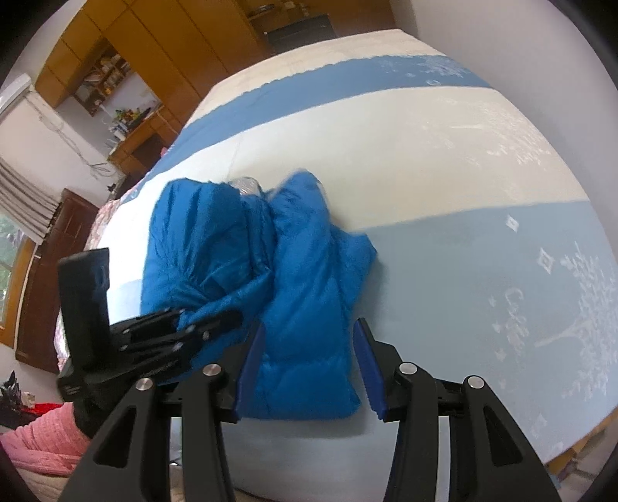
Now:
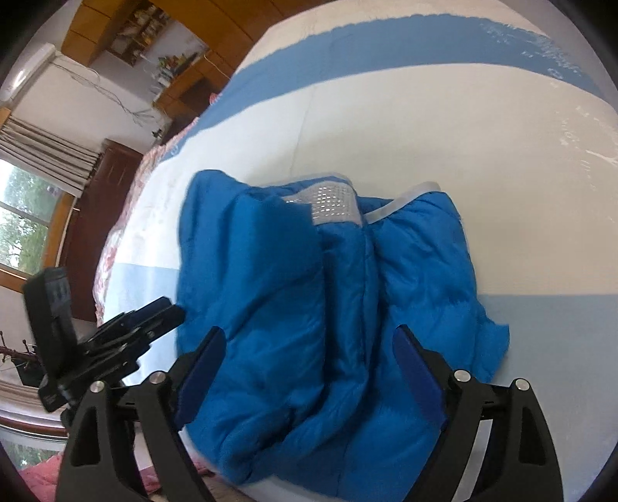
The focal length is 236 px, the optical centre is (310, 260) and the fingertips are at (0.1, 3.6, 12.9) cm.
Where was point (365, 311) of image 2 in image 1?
[264, 238]
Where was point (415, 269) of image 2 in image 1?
[291, 215]
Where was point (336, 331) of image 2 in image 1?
[252, 252]
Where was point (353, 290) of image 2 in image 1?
[257, 227]
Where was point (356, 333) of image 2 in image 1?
[260, 250]
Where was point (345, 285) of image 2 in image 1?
[254, 225]
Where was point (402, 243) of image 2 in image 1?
[282, 203]
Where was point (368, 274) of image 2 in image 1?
[263, 218]
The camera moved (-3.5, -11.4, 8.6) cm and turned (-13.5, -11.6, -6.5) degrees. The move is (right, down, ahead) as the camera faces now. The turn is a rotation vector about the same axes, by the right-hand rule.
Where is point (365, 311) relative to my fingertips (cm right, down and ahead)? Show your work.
In image 1: (264, 238)
Lens distortion: small
Without the rotation = (264, 238) rotated by (13.5, 11.6, 6.5) degrees = (317, 178)
Parallax in y = 178 - 311 = -133 px
Pixels from centre = 178 - 260 = -82 px
Depth = (focal length * move down - pixels from centre * move ahead) / parallax = (236 * (-11.4) - (-82) * 8.6) / (-133) = (-2690.4 - (-705.2)) / (-133) = -1985.2 / (-133) = 14.9 cm
Right of the camera: about 3.6 cm
Down from the camera: about 3.4 cm
From the fingertips = (right, down, depth) - fingertips = (3.6, 3.4, 14.9) - (0.1, 3.6, 12.9) = (3.5, -0.2, 2.0) cm
Would the fingertips close on that exact spot? no
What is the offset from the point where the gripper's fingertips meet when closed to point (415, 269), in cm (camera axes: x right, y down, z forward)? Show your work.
In image 1: (291, 215)
Lens distortion: small
Without the rotation = (291, 215) rotated by (13.5, 11.6, 6.5) degrees = (349, 154)
Parallax in y = 154 - 269 = -115 px
Pixels from centre = 154 - 260 = -106 px
Depth = (focal length * move down - pixels from centre * move ahead) / parallax = (236 * (-11.4) - (-106) * 8.6) / (-115) = (-2690.4 - (-911.6)) / (-115) = -1778.8 / (-115) = 15.5 cm
Right of the camera: about 7.4 cm
Down from the camera: about 0.7 cm
From the fingertips = (right, down, depth) - fingertips = (7.4, 0.7, 15.5) - (0.1, 3.6, 12.9) = (7.3, -2.9, 2.6) cm
Would the fingertips close on that exact spot? no
